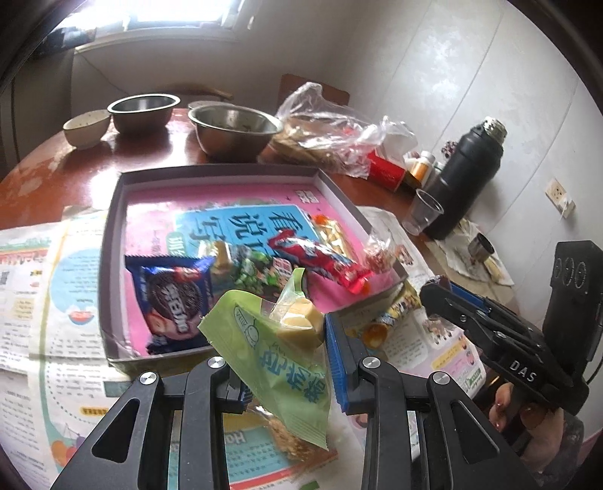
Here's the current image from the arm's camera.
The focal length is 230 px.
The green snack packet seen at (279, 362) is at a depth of 9.1 cm.
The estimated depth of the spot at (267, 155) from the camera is 42.7 cm.
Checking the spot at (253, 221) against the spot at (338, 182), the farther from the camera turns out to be the spot at (338, 182).
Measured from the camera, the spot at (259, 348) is 8.7 cm away.
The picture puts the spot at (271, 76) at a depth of 102.4 cm.
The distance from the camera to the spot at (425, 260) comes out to 37.3 cm.
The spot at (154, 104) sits 38.1 cm from the camera.
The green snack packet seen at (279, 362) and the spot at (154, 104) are 59.3 cm apart.
